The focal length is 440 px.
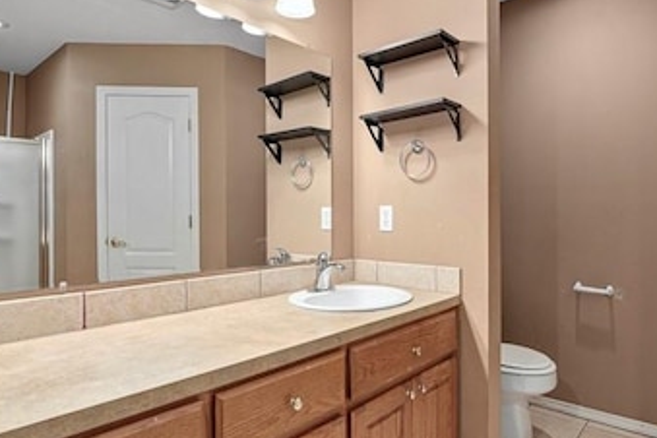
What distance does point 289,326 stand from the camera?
127 centimetres

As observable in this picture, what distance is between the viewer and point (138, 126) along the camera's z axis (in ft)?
4.82

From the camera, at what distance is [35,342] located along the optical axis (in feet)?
3.76

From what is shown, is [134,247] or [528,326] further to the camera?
[528,326]

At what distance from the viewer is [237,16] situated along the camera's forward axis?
1659 millimetres

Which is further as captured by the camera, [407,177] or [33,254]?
[407,177]

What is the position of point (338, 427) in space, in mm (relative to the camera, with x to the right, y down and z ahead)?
(32, 568, 1211)

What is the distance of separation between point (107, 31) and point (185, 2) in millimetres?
281

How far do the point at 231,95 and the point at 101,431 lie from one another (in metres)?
1.22

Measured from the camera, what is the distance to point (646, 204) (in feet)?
7.25

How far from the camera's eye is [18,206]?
1209 mm

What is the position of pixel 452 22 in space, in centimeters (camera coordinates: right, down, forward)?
(52, -81, 179)

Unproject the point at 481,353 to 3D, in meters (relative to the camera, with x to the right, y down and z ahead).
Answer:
(0.61, 0.53, 1.73)

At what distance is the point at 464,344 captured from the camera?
5.81ft

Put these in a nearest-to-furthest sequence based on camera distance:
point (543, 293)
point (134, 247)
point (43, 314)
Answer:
point (43, 314) → point (134, 247) → point (543, 293)

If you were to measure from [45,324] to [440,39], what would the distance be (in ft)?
5.39

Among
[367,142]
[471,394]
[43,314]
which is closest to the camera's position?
[43,314]

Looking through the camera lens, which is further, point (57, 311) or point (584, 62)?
point (584, 62)

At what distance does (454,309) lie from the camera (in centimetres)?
174

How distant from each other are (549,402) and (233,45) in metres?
2.56

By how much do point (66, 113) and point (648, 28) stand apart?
266 centimetres

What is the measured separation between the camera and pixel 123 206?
1436 millimetres

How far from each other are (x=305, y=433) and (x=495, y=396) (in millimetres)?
981
